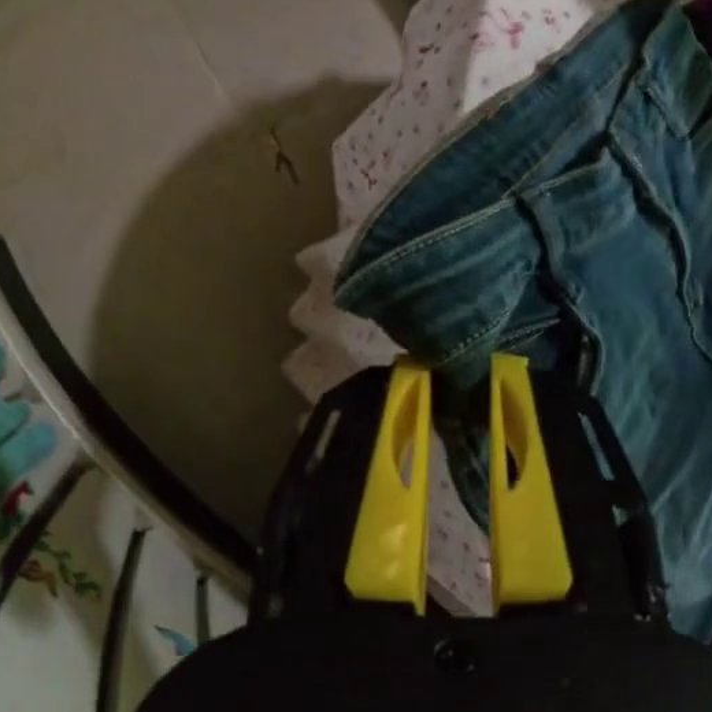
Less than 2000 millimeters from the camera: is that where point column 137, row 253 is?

Yep

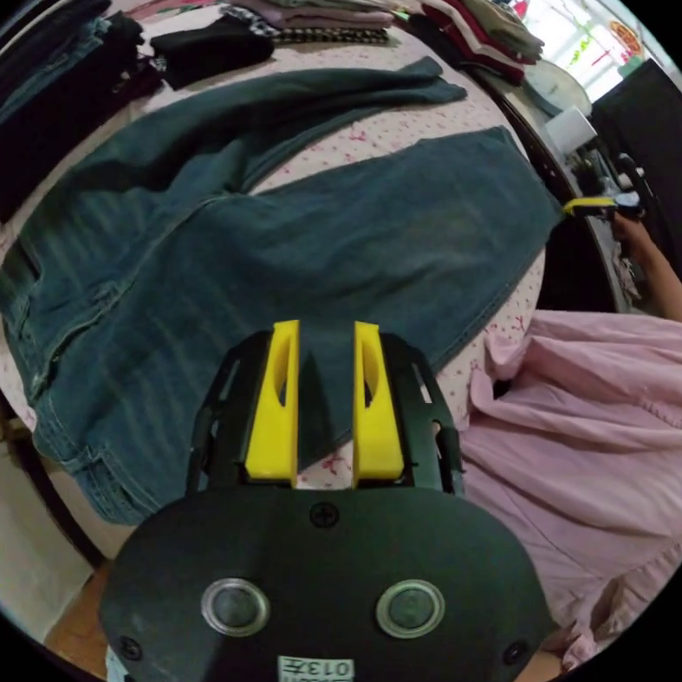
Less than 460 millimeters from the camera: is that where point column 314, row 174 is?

Yep

